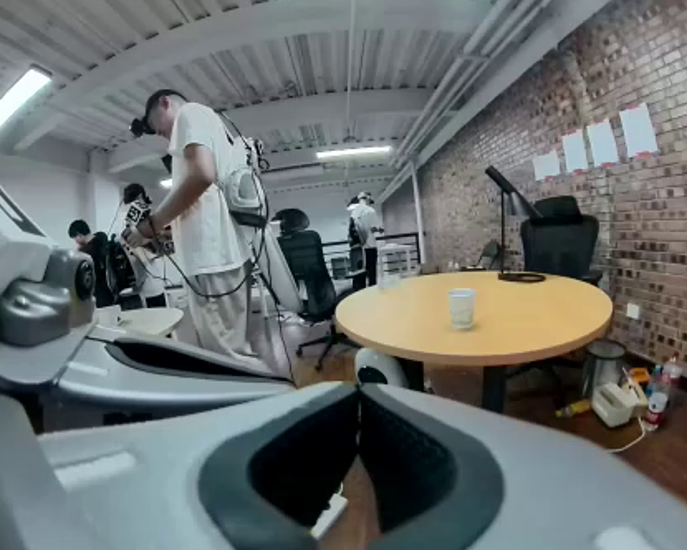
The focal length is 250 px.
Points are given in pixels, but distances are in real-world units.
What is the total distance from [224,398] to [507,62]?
3198mm

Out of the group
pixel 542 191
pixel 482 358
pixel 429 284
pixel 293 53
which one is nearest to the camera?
pixel 482 358

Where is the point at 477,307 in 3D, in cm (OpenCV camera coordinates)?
(43.2, 10.9, 74.3)

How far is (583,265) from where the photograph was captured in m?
1.132

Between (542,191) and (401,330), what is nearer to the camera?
(401,330)

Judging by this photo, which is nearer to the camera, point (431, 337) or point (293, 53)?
point (431, 337)

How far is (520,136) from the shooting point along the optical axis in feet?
6.253

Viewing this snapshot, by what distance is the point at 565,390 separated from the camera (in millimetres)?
1121

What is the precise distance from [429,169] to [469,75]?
244.9 centimetres

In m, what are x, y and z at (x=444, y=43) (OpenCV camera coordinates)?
(1.076, -2.521, 1.966)

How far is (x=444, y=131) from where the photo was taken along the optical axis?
3.515 meters

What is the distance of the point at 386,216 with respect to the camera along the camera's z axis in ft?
17.336

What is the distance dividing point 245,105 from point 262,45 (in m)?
1.138

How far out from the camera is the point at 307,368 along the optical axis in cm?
216.4

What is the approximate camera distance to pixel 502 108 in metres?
2.052

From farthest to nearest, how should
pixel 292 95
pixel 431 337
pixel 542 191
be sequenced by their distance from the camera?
pixel 292 95 → pixel 542 191 → pixel 431 337

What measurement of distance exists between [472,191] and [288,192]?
3.585 metres

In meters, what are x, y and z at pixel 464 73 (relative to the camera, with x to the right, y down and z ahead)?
(1.246, -2.100, 1.976)

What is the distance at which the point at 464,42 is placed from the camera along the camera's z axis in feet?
6.181

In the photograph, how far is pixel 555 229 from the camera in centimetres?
128.7

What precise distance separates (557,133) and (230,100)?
3715 mm

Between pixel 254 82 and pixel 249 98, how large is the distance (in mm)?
352

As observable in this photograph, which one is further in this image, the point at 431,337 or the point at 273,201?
the point at 273,201
